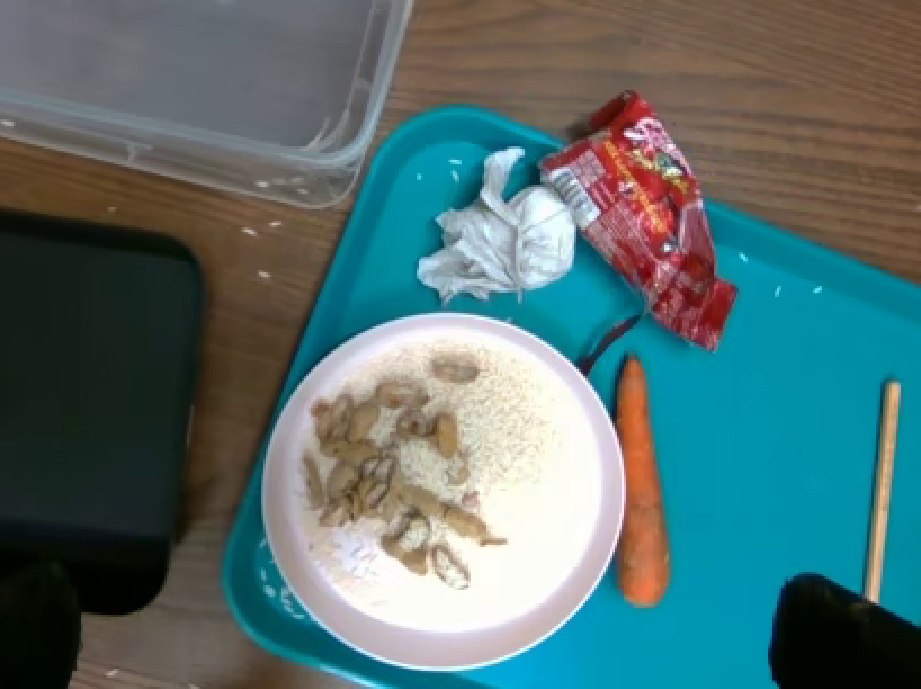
### Relative to the gripper, where exactly is the teal tray @ (647, 676): left/right, above/below, ahead/behind, in mm? A rough figure will do.
right by 123, down by 274, forward by 213

